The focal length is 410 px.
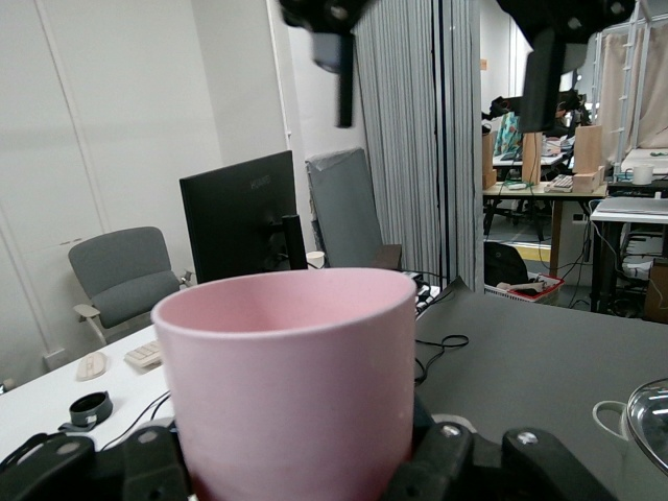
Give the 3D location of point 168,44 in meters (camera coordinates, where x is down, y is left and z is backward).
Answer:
(-1.200, 0.962, -2.286)

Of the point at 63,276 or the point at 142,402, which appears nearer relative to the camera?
the point at 142,402

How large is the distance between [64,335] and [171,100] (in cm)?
140.8

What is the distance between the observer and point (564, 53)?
0.260m

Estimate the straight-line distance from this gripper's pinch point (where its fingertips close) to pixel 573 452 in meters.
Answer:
0.627

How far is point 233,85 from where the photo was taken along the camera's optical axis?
2366mm

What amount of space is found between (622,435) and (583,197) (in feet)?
6.718

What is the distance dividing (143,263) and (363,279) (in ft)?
7.226

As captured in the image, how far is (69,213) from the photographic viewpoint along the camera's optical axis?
2.009m

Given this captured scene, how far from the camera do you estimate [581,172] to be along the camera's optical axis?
226.2cm

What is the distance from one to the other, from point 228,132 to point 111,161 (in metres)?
0.702

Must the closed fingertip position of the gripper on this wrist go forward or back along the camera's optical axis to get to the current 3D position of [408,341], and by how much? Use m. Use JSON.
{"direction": "back", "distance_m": 0.064}

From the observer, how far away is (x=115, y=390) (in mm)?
920

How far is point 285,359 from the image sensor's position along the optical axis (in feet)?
0.265

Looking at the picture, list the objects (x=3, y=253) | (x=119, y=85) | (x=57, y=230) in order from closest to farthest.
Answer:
1. (x=3, y=253)
2. (x=57, y=230)
3. (x=119, y=85)

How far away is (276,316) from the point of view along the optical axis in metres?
0.147

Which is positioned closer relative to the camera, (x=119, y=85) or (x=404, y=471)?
(x=404, y=471)

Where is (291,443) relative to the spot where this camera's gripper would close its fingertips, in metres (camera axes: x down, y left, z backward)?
(-0.023, -0.001, 0.080)

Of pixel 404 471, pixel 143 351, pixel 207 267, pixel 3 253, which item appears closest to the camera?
pixel 404 471

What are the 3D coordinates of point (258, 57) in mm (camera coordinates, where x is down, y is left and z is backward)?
(-1069, 429, -2183)

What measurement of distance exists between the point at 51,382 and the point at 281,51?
1.799 metres

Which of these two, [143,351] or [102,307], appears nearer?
[143,351]

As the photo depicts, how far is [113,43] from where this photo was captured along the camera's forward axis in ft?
6.786

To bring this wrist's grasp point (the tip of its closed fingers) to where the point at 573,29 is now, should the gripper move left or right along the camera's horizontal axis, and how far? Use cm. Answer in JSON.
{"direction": "right", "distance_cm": 15.8}

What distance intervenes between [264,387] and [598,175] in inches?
103.57

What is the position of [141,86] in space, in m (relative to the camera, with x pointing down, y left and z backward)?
(-0.925, 1.074, -2.199)

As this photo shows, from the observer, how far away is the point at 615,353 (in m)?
0.834
